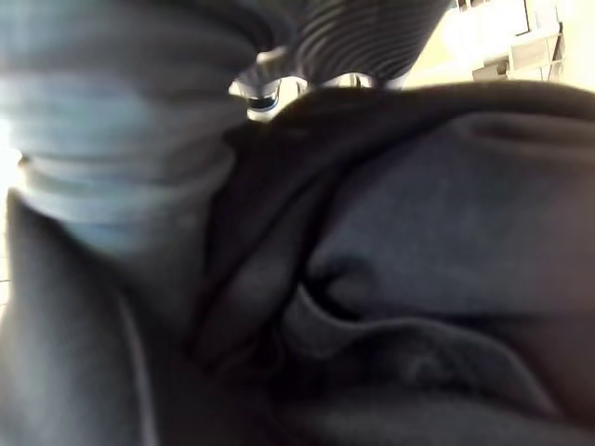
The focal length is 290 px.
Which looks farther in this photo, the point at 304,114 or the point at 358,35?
the point at 358,35

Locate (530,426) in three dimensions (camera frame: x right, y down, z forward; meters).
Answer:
(0.042, 0.032, 0.049)

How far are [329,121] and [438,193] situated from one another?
2.8 centimetres

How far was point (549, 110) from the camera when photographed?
71 millimetres

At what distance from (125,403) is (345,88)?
0.085m

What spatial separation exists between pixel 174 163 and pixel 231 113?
1.6 cm

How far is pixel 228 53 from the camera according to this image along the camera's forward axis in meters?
0.064

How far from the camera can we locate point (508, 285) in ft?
0.178

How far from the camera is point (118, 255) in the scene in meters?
0.061

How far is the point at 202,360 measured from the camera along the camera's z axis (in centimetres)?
7.2

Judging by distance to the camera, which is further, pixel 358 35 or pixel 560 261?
pixel 358 35

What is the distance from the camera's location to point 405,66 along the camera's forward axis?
145mm

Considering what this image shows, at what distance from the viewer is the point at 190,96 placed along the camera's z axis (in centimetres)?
6.1

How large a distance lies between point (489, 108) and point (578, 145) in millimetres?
18

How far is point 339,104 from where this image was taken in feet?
0.215

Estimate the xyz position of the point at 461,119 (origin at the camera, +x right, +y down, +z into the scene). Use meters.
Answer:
(0.035, -0.023, 0.058)

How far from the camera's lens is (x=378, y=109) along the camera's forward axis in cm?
6.1

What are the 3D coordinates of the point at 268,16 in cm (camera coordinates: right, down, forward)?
(-0.3, -4.8, 6.4)

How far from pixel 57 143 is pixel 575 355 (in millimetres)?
96

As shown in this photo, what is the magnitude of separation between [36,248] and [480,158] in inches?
3.47
